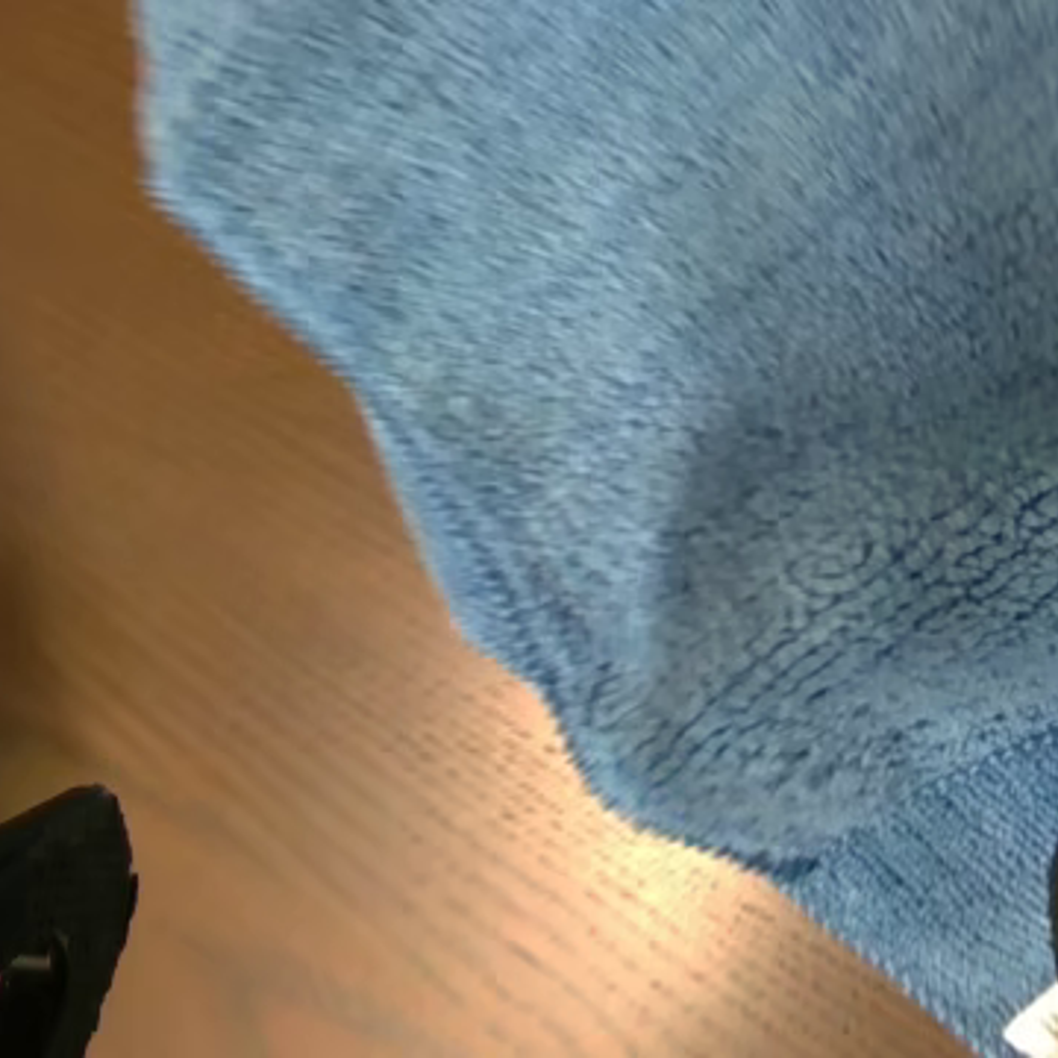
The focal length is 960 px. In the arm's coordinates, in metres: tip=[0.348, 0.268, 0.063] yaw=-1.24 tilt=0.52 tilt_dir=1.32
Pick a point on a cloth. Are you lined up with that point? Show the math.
Cloth: at (927, 339)
Going straight down, the gripper lands at: (744, 704)
Error right in the picture ≈ 0.022 m
Error up in the picture ≈ 0.055 m
Picture right, in the arm's axes = (cos(yaw), sin(yaw)) = (cos(-1.24), sin(-1.24)) = (0.325, -0.946)
Picture up, in the arm's axes = (-sin(yaw), cos(yaw)) = (0.946, 0.325)
Move = error right × picture right + error up × picture up = 0.022 × (0.325, -0.946) + 0.055 × (0.946, 0.325) = (0.059, -0.003) m
New position = tip + move = (0.348, 0.268) + (0.059, -0.003) = (0.407, 0.265) m
Length of the move = √(0.059² + (-0.003)²) = 0.059 m
Lined up (within 0.02 m)? 0.059 ≥ 0.02, so no
